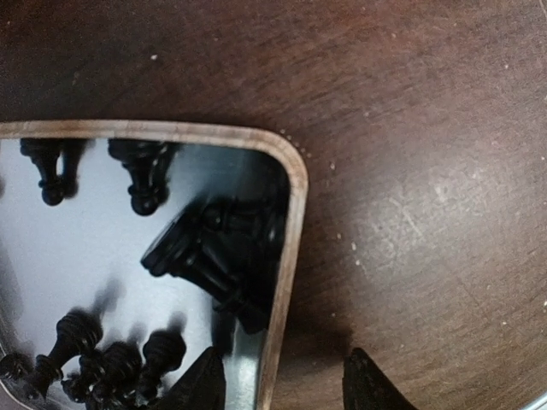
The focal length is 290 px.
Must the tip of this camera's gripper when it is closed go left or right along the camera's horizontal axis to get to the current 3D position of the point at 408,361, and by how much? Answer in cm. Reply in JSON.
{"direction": "right", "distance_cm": 5.1}

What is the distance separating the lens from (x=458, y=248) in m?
0.084

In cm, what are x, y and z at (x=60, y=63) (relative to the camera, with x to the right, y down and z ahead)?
(-7.1, -4.8, 6.5)

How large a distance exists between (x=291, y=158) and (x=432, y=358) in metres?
0.103

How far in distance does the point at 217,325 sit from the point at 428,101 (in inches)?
3.84

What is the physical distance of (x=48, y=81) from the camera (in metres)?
0.067

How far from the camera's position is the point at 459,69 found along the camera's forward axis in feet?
0.220

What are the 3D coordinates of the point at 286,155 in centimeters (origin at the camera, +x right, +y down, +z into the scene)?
(0.1, -1.3, 6.6)

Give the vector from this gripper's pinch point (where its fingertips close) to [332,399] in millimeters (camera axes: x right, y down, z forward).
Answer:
(21, 28, 14)

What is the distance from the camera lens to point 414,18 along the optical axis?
6.3 centimetres

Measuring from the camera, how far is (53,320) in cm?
9.6

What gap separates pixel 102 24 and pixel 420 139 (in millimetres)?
101

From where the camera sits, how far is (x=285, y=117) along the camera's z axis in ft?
0.238

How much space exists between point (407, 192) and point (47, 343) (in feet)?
0.559

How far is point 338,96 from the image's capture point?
0.232 feet

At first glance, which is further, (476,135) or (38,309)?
(38,309)

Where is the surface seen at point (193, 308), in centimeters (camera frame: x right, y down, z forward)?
(-3.0, 3.2, 9.1)

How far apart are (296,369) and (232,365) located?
0.081 feet

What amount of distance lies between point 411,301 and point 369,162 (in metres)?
0.051

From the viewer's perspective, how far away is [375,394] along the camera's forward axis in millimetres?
62

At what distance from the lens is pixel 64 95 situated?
2.71 inches

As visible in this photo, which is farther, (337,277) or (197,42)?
(337,277)

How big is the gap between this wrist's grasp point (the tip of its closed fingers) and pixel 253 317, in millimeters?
29

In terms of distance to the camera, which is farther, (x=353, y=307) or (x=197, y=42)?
(x=353, y=307)

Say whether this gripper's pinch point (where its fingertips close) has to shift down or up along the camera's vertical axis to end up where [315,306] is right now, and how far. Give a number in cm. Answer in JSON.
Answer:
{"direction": "up", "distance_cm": 2.3}
